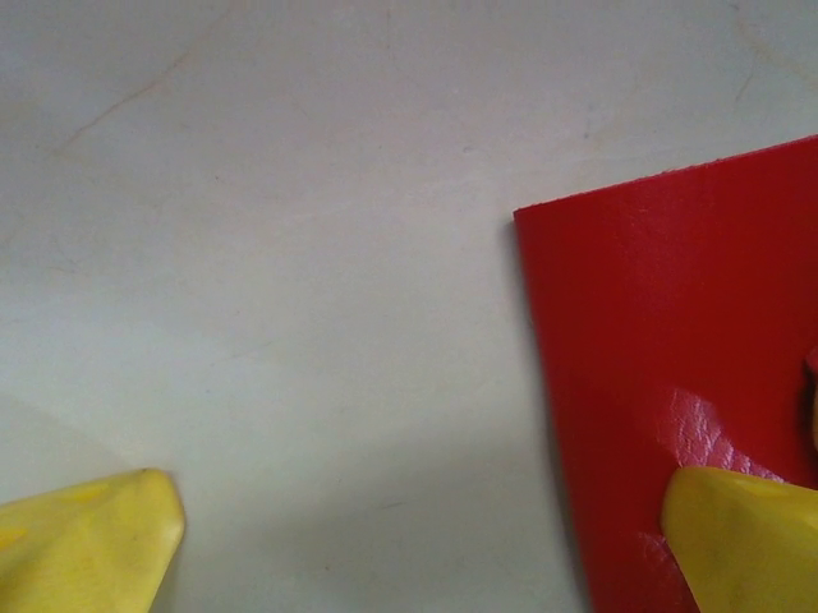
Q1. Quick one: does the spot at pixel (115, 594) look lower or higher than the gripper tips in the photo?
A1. The spot at pixel (115, 594) is lower in the photo.

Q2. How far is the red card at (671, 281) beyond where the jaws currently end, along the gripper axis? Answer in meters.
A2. Approximately 0.015 m.

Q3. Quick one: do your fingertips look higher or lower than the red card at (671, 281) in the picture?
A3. The fingertips are lower in the picture.

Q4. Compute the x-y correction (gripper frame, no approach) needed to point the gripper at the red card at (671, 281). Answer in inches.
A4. It's 1.8 in to the right and 1.4 in up in the gripper's frame.

